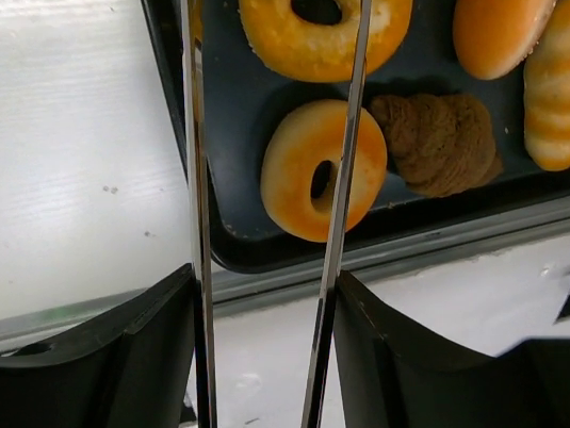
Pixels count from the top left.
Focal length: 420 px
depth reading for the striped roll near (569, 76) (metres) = 0.287
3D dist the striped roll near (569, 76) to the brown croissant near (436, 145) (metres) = 0.109
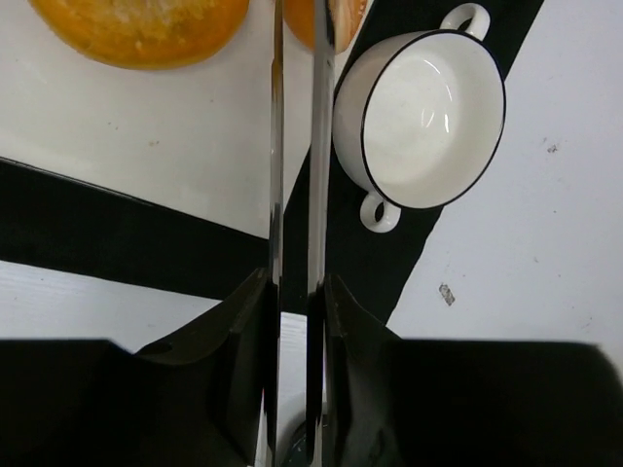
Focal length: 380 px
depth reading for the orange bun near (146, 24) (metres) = 0.168
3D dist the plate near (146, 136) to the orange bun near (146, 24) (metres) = 0.061
